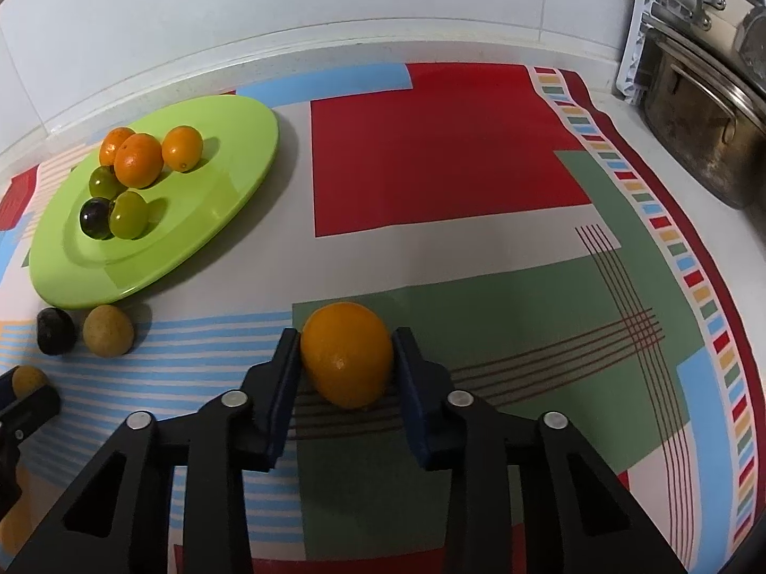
1. In the camera image, which one lacks the other on its right side: the small orange fruit at (139, 163) or the large orange at (345, 342)?
the large orange
2. Suppose a leash fixed at the camera lets a toy go as far as the small orange fruit at (139, 163) at most. Could the toy get to the large orange at (345, 342)?
yes
3. With the camera looking straight north, which compass direction, west or east, leads from the large orange at (345, 342) toward the small orange fruit at (139, 163)?
west
4. After a quarter turn clockwise of the image, which of the large orange at (345, 342) or the small orange fruit at (139, 163) lies closer to the right edge?
the small orange fruit
5. After rotating the image 180 degrees, would the large orange at (345, 342) be shown higher than the small orange fruit at (139, 163)?
yes
6. With equal real widths, which would appear narrower in the image: the small orange fruit at (139, 163) or the large orange at (345, 342)?
the small orange fruit
